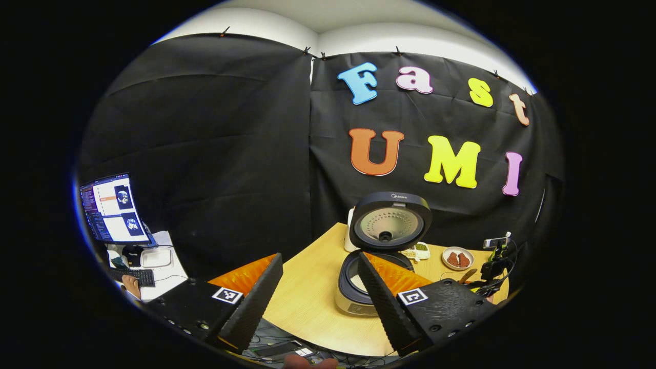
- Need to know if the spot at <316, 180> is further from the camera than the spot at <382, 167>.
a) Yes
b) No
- a
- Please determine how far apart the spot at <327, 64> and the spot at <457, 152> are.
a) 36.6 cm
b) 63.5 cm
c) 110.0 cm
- c
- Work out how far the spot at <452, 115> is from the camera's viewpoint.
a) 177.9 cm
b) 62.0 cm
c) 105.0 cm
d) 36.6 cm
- b
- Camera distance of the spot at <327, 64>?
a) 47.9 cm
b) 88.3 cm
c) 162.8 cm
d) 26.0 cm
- b
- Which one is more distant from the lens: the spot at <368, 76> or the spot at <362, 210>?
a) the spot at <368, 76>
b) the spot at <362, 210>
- a
